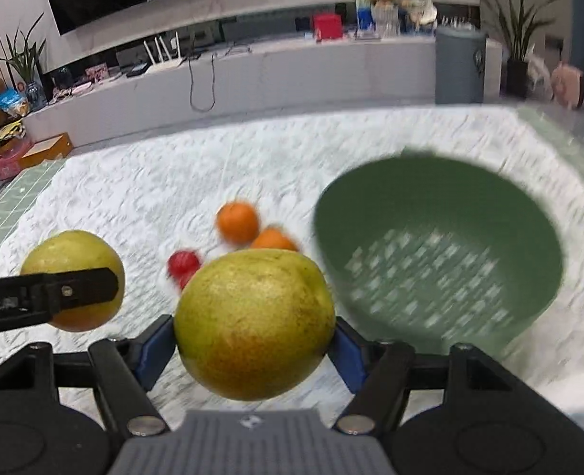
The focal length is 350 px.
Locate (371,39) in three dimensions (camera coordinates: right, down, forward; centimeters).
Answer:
(42.0, -97.4, 156.3)

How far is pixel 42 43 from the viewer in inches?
62.86

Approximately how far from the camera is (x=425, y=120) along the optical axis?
0.561 metres

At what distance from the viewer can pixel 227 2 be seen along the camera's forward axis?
159.6 cm

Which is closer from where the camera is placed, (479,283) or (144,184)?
(479,283)

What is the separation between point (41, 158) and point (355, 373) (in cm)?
220.7

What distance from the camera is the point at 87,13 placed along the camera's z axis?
4.847 feet

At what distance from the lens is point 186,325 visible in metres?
0.118

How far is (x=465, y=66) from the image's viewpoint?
1.352 meters

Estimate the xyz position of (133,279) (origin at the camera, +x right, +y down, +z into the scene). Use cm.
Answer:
(-16.9, 4.6, 35.6)

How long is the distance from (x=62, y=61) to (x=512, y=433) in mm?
2515

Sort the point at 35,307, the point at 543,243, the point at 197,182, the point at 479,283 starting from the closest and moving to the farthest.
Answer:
the point at 35,307 → the point at 543,243 → the point at 479,283 → the point at 197,182

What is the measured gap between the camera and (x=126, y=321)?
31.3 cm

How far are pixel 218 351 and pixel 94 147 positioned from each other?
2.111m

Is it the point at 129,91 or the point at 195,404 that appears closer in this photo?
the point at 195,404

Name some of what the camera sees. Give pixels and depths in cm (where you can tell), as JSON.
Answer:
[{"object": "green colander bowl", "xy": [439, 251], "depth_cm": 33.6}, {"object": "low white TV bench", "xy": [258, 74], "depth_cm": 163.8}, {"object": "lace cloth", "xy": [143, 193]}, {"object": "grey bin", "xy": [461, 64], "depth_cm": 136.0}]

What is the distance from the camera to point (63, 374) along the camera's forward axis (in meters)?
0.075

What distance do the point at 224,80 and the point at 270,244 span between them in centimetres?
159.2
